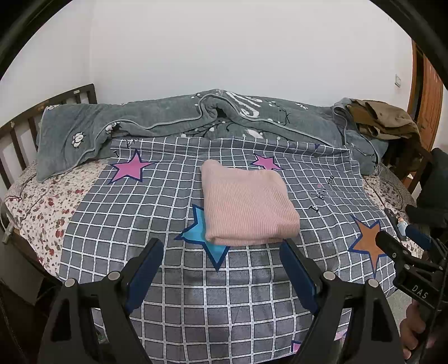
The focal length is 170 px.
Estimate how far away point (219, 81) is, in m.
0.823
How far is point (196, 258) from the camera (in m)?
0.314
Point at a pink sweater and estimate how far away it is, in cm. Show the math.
Location: (246, 207)
Edge pixels: (203, 204), (289, 199)
Apparent span = √((289 - 203)² + (204 - 199)²) = 86 px
Actual span ≈ 19.4 cm
Distance = focal length · actual span / apparent span = 170 · 19.4 / 86 = 38.3 cm
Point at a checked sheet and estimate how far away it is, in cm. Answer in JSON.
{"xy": [195, 302], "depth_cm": 27.2}
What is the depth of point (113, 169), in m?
0.512
